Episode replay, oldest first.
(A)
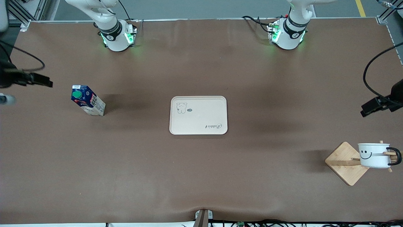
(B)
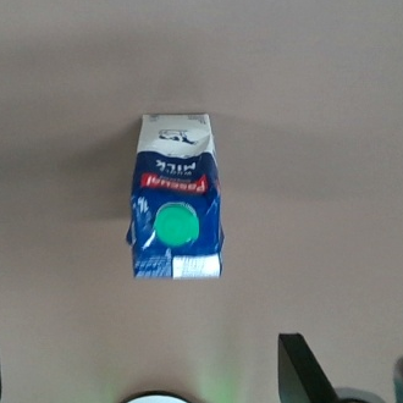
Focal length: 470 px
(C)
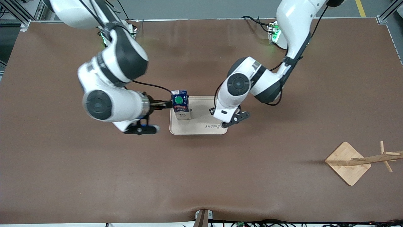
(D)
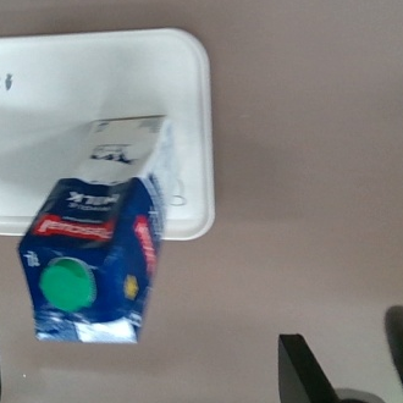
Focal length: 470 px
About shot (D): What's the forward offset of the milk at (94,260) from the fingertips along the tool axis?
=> 11.5 centimeters
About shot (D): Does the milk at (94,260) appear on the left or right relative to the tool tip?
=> left
